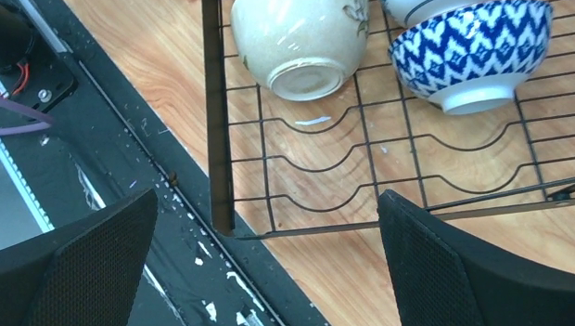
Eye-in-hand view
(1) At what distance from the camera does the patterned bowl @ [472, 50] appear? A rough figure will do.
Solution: roughly 26 centimeters
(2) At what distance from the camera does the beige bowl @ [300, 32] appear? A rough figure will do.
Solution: roughly 28 centimeters
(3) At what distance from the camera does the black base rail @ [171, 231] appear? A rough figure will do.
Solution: roughly 38 centimeters
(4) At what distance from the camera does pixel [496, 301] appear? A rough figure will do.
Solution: roughly 7 centimeters
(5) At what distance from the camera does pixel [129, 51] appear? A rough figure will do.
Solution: roughly 44 centimeters
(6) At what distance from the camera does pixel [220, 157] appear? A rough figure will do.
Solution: roughly 33 centimeters
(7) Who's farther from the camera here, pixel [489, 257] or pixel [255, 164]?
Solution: pixel [255, 164]
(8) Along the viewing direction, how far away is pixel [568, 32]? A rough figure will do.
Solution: roughly 36 centimeters
